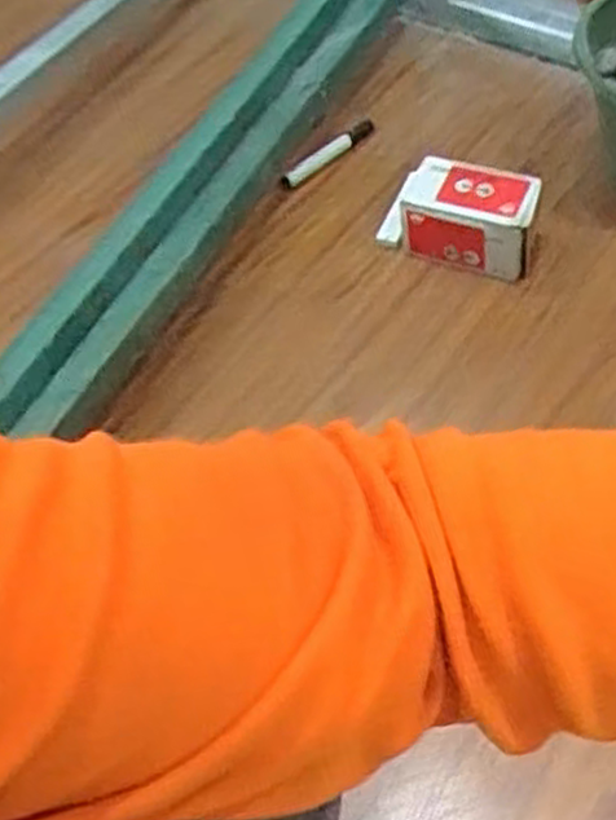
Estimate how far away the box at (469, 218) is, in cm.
100.8
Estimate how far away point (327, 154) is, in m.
1.12
